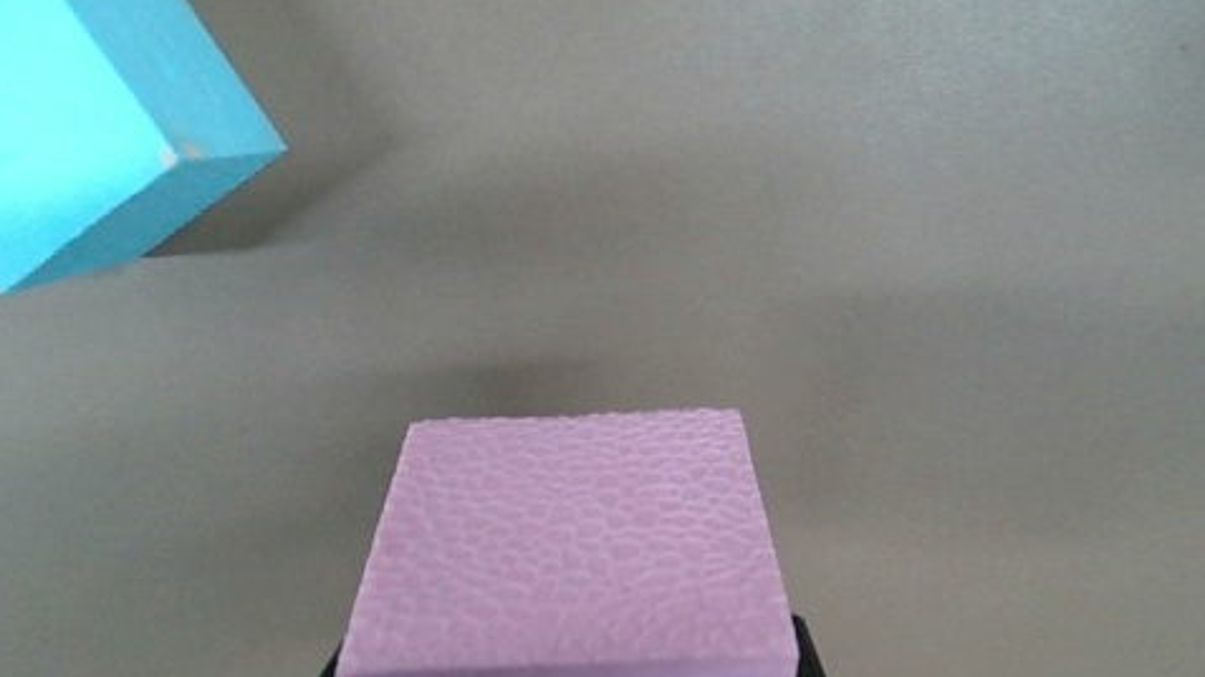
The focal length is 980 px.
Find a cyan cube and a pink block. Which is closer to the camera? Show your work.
Cyan cube: at (59, 104), depth ≈ 22.1 cm
Pink block: at (569, 663), depth ≈ 12.0 cm
Compare the depths: 12.0 < 22.1
Closer to the camera: pink block
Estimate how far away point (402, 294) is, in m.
0.287
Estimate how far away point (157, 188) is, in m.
0.233
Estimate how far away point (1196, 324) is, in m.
0.273
